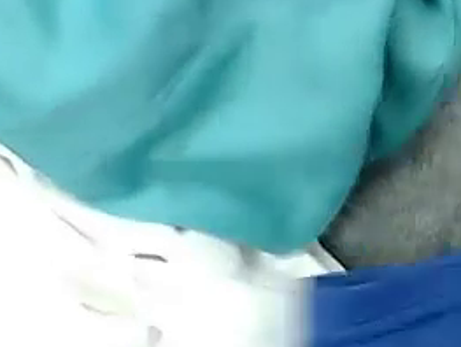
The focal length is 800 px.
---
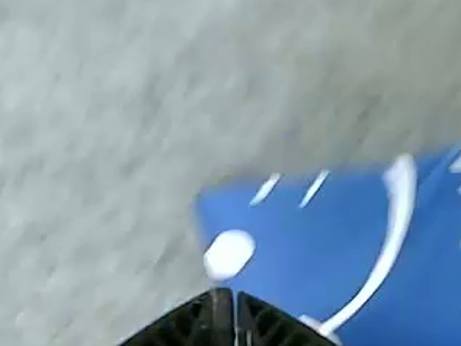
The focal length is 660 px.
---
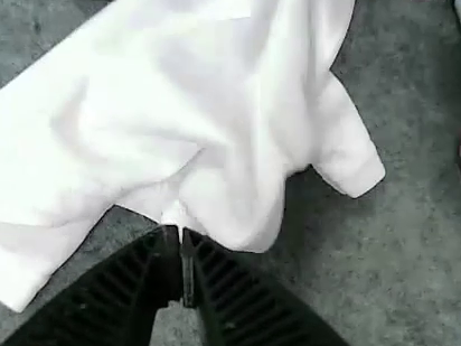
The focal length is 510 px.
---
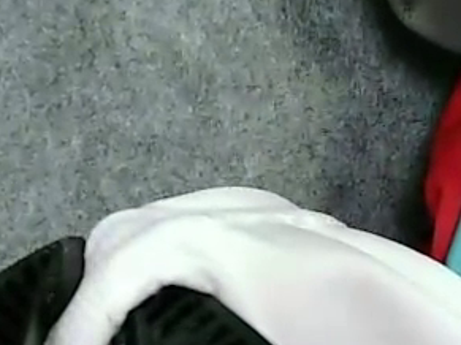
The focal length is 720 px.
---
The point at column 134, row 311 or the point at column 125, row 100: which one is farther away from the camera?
point at column 125, row 100

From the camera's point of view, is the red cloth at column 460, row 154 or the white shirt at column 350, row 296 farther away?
red cloth

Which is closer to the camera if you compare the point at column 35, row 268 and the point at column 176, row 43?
point at column 35, row 268

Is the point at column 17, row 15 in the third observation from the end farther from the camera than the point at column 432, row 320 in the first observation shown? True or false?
False

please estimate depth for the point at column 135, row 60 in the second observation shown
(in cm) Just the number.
20.2

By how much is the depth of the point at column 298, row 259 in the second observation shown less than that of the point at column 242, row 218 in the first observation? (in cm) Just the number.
4.4

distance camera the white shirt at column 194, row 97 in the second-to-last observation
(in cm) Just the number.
21.6

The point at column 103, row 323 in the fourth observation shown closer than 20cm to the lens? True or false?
True

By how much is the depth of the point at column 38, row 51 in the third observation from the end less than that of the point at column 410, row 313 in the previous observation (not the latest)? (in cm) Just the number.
6.0

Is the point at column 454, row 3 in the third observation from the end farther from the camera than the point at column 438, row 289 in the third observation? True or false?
False

